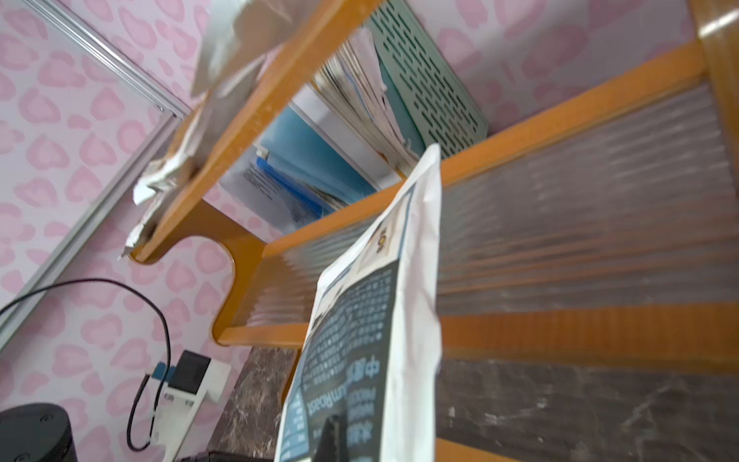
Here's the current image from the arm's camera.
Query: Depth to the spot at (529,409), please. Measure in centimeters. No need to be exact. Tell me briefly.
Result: Close to 28 centimetres.
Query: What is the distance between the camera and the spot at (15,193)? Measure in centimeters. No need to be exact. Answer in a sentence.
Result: Its depth is about 56 centimetres.
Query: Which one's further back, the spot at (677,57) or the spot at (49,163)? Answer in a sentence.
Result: I think the spot at (49,163).
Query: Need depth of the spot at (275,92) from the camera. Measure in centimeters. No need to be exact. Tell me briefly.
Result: Somewhere near 12 centimetres.
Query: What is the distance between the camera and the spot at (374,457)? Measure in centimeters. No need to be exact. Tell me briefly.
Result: Around 7 centimetres.
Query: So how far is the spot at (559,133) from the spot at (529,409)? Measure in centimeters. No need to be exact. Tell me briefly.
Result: ~21 centimetres
